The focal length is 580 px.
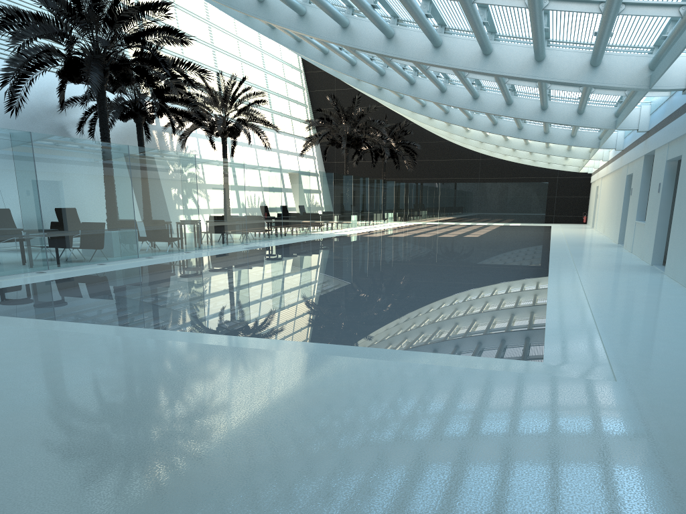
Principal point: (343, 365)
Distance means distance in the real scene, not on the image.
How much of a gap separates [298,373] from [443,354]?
1.56 m

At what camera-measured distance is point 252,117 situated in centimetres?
2639

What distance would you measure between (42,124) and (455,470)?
2148cm

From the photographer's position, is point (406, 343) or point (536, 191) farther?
point (536, 191)

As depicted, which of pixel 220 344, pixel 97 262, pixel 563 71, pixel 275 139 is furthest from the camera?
pixel 275 139

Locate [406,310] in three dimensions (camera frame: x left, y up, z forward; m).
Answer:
(-0.85, 0.74, 7.87)

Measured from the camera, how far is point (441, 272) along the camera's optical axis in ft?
39.9

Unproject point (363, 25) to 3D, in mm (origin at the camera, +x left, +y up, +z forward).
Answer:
(-400, 6667, 11425)

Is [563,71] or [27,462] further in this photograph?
[563,71]

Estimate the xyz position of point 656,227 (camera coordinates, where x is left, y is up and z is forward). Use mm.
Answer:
(-7026, 3101, 13075)

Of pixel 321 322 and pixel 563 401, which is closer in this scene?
pixel 563 401

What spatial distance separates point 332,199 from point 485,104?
11301 mm

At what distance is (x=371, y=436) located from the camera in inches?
139

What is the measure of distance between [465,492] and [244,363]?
2761 mm

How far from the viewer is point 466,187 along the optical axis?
130ft

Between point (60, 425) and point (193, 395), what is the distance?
91cm

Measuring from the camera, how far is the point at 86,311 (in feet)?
25.4

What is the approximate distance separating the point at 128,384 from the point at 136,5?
514 inches

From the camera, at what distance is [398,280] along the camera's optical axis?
1098cm

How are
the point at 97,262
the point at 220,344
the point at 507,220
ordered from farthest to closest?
the point at 507,220 → the point at 97,262 → the point at 220,344

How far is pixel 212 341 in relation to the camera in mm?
6018

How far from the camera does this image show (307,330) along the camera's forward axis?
21.7 feet

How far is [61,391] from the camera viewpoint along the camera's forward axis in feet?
14.3
